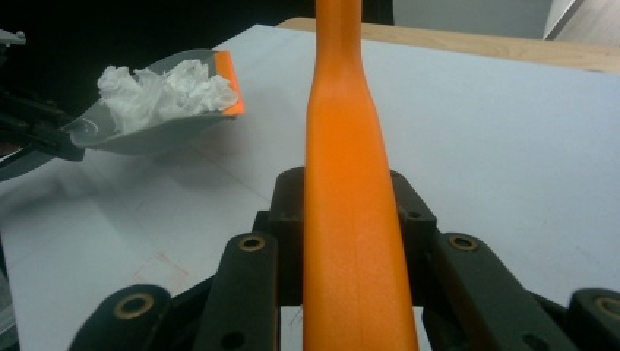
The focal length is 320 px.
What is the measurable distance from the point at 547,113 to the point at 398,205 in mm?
284

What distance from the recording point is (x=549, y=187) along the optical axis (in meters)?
0.229

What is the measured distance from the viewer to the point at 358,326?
0.202 ft

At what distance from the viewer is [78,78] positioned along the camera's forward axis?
1.673ft

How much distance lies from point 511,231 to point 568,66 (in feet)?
0.867

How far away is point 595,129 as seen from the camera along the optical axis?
0.848ft

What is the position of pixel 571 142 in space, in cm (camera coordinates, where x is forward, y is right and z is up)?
(25.4, 21.1, 2.6)

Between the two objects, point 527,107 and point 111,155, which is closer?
point 527,107

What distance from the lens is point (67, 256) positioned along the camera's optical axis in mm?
281

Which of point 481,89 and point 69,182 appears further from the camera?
point 69,182

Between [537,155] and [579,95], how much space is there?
96 mm

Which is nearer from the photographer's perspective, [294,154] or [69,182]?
[294,154]

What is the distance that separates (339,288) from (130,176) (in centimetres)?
35.0

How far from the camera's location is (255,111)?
39.2 centimetres

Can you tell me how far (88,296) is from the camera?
0.246 metres

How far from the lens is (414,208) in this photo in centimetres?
8.2

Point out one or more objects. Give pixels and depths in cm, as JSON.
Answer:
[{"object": "dustpan", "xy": [146, 132], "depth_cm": 25.5}, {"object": "handle", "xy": [351, 220], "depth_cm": 7.5}]

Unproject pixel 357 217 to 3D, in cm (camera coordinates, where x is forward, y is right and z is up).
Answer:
(7.5, 1.1, -1.0)
